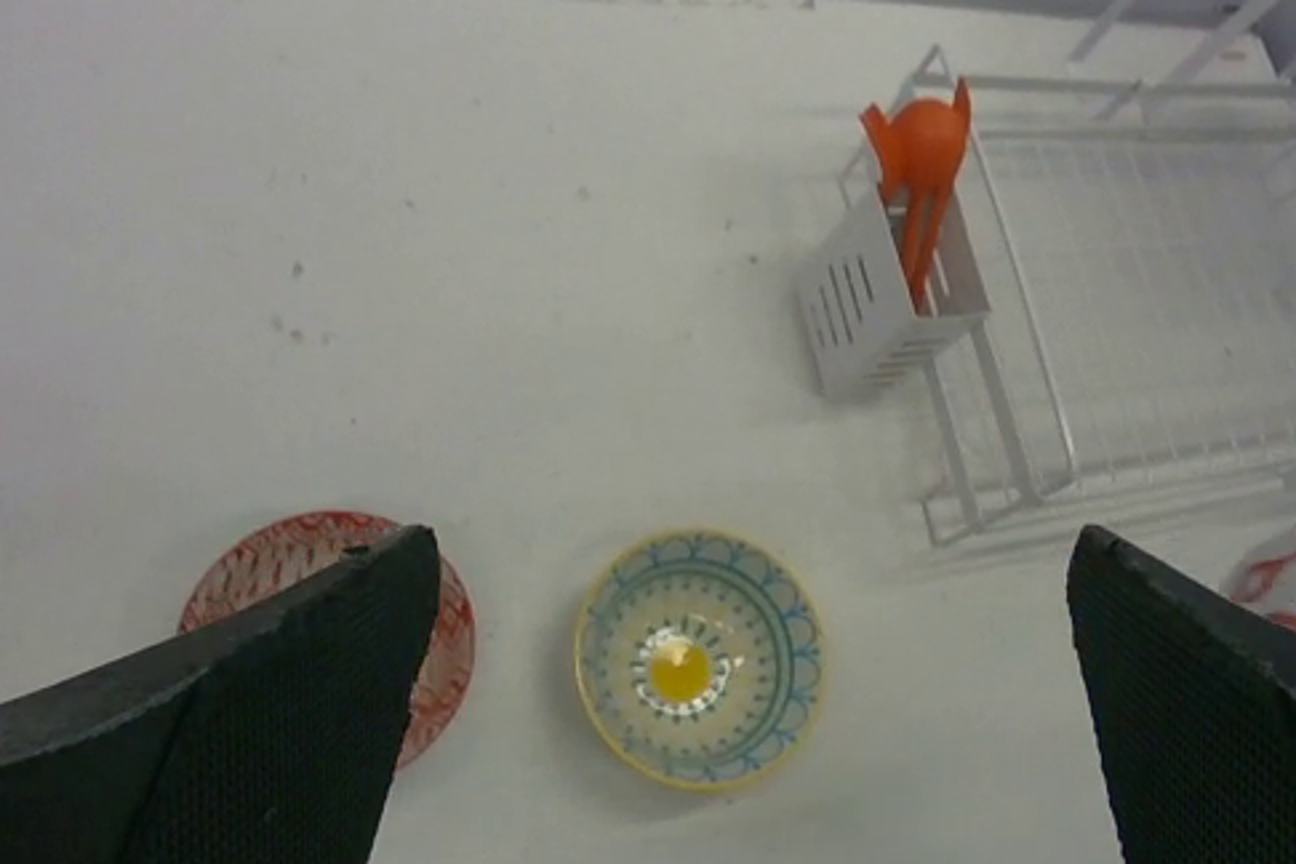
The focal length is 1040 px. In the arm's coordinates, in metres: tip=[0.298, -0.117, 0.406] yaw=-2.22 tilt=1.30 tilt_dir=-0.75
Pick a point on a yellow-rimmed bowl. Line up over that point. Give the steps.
Yellow-rimmed bowl: pixel (694, 636)
Where the gripper would land: (476, 812)
Gap right in the picture ≈ 0.098 m
Gap up in the picture ≈ 0.088 m
Picture right, in the arm's axes = (cos(yaw), sin(yaw)) = (cos(-2.22), sin(-2.22)) = (-0.605, -0.797)
Picture up, in the arm's axes = (-sin(yaw), cos(yaw)) = (0.797, -0.605)
Move = gap right × picture right + gap up × picture up = 0.098 × (-0.605, -0.797) + 0.088 × (0.797, -0.605) = (0.011, -0.131) m
Target = tip + move = (0.298, -0.117) + (0.011, -0.131) = (0.309, -0.248) m
Distance to move = √(0.011² + (-0.131)²) = 0.131 m
Lined up already (within 0.02 m)? 0.131 ≥ 0.02, so no
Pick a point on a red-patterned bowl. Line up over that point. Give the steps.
Red-patterned bowl: pixel (297, 545)
Where the gripper would land: (476, 812)
Gap right in the picture ≈ -0.094 m
Gap up in the picture ≈ 0.103 m
Picture right, in the arm's axes = (cos(yaw), sin(yaw)) = (cos(-2.22), sin(-2.22)) = (-0.605, -0.797)
Picture up, in the arm's axes = (-sin(yaw), cos(yaw)) = (0.797, -0.605)
Move = gap right × picture right + gap up × picture up = -0.094 × (-0.605, -0.797) + 0.103 × (0.797, -0.605) = (0.139, 0.013) m
Target = tip + move = (0.298, -0.117) + (0.139, 0.013) = (0.437, -0.104) m
Distance to move = √(0.139² + 0.013²) = 0.140 m
Lined up already (within 0.02 m)? 0.140 ≥ 0.02, so no
